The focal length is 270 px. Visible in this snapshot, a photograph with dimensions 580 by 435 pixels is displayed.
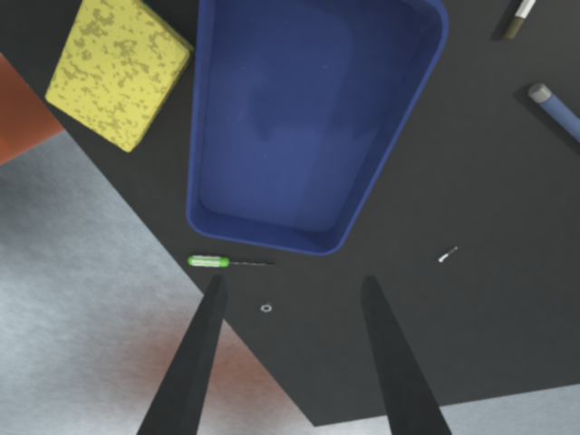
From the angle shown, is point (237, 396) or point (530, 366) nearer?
point (530, 366)

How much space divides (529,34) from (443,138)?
8.4cm

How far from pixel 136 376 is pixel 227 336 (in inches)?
29.59

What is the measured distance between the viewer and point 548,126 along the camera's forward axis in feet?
0.78

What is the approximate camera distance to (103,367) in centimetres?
163.9

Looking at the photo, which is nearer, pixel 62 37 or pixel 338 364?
pixel 62 37

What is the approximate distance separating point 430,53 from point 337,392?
0.59 m

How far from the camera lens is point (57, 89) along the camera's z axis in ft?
0.59

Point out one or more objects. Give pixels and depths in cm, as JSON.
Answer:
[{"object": "tray", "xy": [301, 112], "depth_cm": 21.9}, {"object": "sponge", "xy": [119, 68], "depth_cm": 17.6}, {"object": "bolt", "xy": [448, 253], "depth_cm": 32.0}, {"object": "pen", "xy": [555, 109], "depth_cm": 21.8}, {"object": "screwdriver", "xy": [219, 261], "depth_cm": 30.5}, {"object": "nut", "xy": [265, 305], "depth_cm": 36.0}]

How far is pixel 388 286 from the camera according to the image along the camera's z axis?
1.172 ft

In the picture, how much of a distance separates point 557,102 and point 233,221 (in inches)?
11.38

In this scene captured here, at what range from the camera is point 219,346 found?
5.096 feet

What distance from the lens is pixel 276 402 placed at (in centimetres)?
205.5

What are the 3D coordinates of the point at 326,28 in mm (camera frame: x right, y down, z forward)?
(25, -128, 186)

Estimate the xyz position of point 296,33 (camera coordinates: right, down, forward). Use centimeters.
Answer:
(0.5, -12.5, 18.8)

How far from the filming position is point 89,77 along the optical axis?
17.8 centimetres

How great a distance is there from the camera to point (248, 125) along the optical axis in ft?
0.73

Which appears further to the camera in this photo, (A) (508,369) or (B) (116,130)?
(A) (508,369)
